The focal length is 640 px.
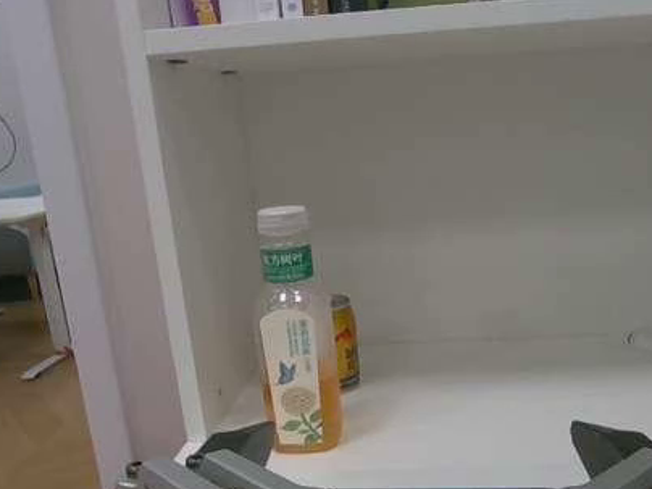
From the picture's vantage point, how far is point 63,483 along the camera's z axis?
1982mm

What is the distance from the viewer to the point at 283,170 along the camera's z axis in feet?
2.462

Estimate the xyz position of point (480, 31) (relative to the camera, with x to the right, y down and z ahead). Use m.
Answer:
(0.117, -0.161, 0.481)

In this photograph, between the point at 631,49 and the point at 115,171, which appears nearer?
the point at 631,49

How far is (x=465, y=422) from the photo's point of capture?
1.805 feet

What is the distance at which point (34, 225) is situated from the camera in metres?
2.926

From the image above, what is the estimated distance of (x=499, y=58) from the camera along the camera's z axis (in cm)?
68.4

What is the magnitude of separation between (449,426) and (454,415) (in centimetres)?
2.2

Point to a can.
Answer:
(344, 342)

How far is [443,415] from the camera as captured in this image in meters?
0.569

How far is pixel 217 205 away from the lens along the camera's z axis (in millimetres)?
643

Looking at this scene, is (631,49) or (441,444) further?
(631,49)

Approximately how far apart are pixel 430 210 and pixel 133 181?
13.89 inches

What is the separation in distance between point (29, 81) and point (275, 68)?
0.991ft

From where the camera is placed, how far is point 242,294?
27.78 inches

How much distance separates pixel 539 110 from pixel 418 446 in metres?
0.393

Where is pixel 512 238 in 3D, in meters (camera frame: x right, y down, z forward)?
(0.217, -0.008, 0.721)

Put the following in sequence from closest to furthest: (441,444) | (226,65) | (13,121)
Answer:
(441,444) < (226,65) < (13,121)

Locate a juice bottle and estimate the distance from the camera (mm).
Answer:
(296, 360), 507 mm
